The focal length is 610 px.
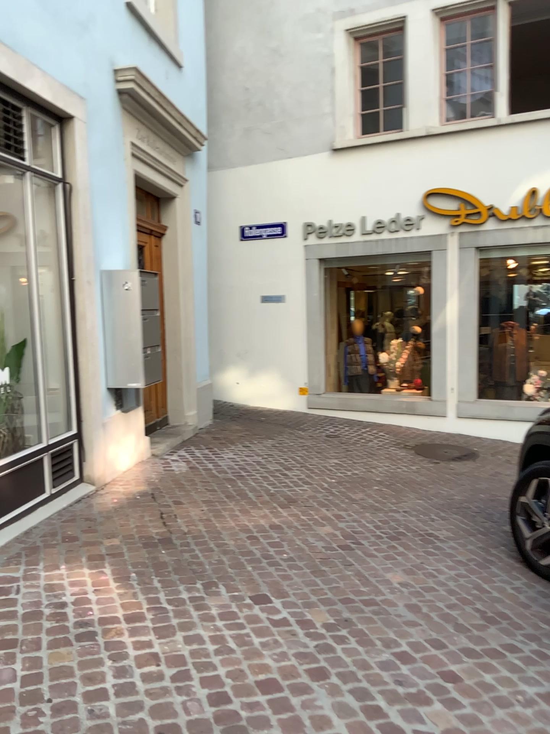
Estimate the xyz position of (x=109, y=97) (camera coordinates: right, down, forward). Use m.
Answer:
(-1.35, -2.15, 4.89)

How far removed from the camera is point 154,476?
490 cm

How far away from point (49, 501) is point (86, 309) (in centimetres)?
139

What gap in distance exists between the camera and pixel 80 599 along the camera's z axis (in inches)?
111

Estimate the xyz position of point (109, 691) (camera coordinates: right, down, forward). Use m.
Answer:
(-0.60, 1.17, 2.17)

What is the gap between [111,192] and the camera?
16.3ft

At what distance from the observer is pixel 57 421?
450cm

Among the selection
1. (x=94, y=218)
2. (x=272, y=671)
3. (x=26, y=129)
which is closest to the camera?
(x=272, y=671)

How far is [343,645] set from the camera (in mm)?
2623

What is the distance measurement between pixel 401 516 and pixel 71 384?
2.58 metres

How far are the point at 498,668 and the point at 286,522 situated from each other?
177 centimetres

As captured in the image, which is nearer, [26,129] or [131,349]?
[26,129]

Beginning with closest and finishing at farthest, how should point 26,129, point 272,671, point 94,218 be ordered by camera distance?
1. point 272,671
2. point 26,129
3. point 94,218

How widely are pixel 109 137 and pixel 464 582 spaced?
13.7ft

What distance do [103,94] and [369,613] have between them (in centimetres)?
422

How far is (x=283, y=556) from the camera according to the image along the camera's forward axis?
350 centimetres

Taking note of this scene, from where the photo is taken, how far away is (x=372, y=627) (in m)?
2.80

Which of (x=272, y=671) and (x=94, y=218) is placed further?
(x=94, y=218)

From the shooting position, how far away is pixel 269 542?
3707 mm

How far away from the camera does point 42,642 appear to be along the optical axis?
245 centimetres

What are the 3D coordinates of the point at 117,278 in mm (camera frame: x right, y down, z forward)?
(-1239, -676, 4742)

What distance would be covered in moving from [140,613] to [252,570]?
73cm
